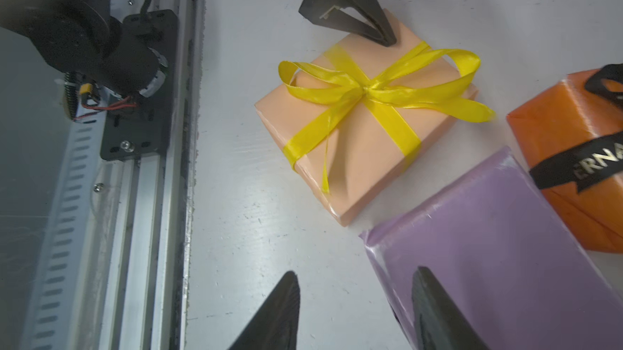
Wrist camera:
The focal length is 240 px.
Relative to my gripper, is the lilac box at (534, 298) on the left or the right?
right
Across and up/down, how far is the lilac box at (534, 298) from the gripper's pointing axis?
right: 13.2 centimetres, down: 6.8 centimetres
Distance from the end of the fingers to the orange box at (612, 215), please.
22.7 centimetres
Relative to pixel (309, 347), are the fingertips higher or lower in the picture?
higher
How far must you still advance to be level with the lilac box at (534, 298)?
3.8 centimetres
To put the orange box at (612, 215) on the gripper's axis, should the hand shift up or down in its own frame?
down
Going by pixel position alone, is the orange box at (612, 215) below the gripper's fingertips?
no
